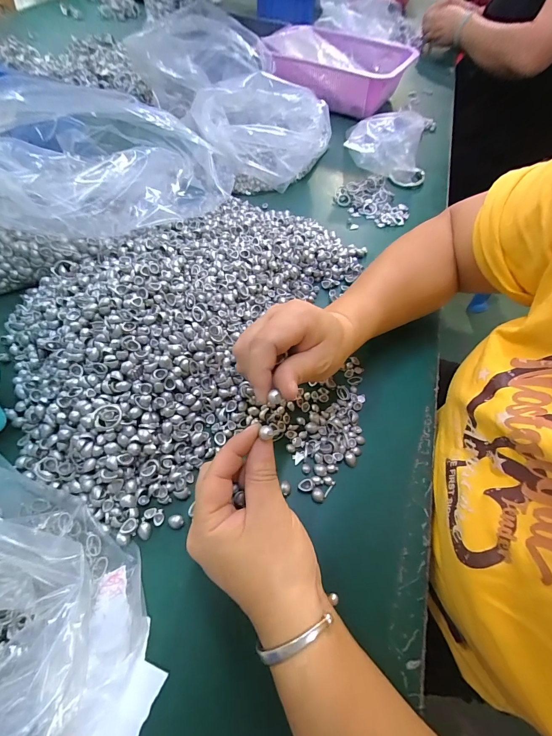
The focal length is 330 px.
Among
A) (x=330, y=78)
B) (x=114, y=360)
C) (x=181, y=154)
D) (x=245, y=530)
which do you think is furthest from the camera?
(x=330, y=78)

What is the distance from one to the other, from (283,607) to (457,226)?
0.344m

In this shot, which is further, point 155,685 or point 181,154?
point 181,154

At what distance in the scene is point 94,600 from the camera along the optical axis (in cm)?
23.4

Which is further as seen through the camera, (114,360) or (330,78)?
(330,78)

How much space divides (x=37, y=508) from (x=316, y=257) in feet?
1.254

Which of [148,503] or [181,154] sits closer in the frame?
[148,503]

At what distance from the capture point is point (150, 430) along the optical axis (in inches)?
11.09

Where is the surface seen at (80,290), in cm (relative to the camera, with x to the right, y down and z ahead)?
(-20.0, -7.9, 33.8)

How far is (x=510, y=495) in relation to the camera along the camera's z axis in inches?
8.27

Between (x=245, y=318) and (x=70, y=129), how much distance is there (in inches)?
14.72

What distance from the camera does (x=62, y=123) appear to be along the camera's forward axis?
436 millimetres

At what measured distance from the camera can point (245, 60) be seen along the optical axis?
58.4 cm

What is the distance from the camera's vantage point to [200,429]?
30.5 centimetres

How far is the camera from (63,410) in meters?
0.283

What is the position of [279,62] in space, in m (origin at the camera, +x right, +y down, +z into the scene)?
(0.006, -0.554, 0.599)

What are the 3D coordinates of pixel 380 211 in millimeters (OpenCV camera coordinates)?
(159, -238, 501)

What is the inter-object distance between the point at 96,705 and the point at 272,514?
0.162 m

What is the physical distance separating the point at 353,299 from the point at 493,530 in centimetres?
20.3

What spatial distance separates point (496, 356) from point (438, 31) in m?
0.977

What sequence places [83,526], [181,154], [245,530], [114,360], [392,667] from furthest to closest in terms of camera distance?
[181,154], [114,360], [83,526], [392,667], [245,530]

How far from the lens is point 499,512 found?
0.206 metres

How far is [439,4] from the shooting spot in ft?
2.508
